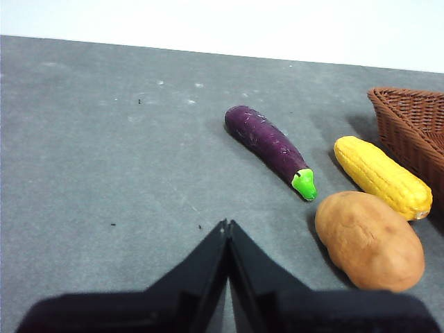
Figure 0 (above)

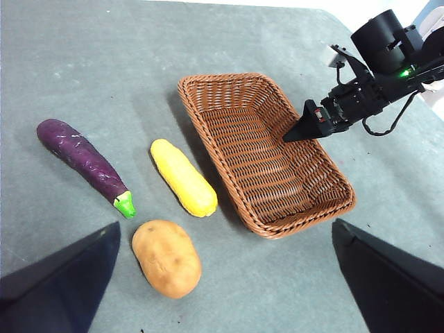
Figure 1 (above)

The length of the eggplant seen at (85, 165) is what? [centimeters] 15.5 cm
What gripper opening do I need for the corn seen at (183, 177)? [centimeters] 4.5 cm
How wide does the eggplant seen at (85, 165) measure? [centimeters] 3.4 cm
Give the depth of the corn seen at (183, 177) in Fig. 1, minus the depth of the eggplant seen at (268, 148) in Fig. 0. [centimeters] 6.8 cm
